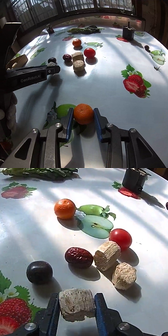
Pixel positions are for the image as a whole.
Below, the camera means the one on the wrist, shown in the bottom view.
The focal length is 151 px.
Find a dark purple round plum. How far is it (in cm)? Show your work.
Pixel: (39, 272)
Edges: (39, 260), (39, 284)
Apparent span = 284 - 260 = 24 px
Physical span ≈ 2.5 cm
Distance from the camera = focal length · physical span / apparent span = 151 · 2.5 / 24 = 15.7 cm
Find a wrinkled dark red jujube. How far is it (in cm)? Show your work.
Pixel: (79, 257)
Edges: (65, 254), (92, 262)
Apparent span = √((92 - 65)² + (262 - 254)²) = 28 px
Physical span ≈ 3.3 cm
Distance from the camera = focal length · physical span / apparent span = 151 · 3.3 / 28 = 17.8 cm
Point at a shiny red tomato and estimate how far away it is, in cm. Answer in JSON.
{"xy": [120, 239], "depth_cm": 18.9}
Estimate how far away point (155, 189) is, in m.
0.39
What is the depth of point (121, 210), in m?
0.28
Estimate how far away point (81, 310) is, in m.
0.11
